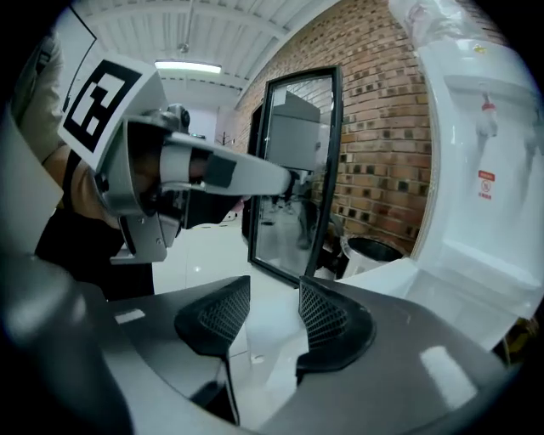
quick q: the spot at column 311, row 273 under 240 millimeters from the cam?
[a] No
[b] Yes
a

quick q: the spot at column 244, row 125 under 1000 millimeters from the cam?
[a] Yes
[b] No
b

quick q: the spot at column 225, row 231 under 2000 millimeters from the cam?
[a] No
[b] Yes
b

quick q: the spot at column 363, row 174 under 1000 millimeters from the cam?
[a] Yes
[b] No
a

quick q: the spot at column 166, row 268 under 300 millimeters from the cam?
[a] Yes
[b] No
b

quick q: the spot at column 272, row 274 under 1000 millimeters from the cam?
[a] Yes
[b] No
a

